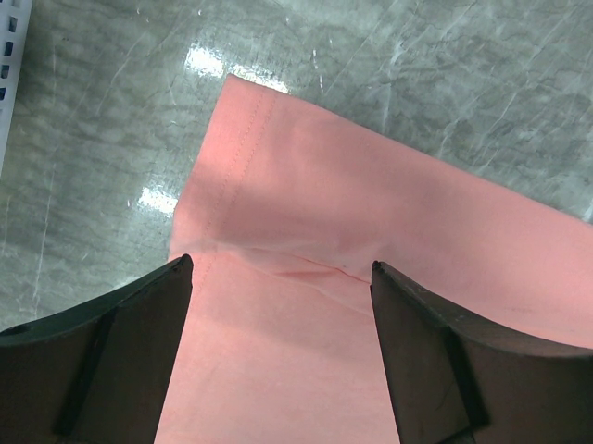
How far must the jaws travel forward to reach the level of the cloth @ 299,196 (metres)? Digits only.
0.06
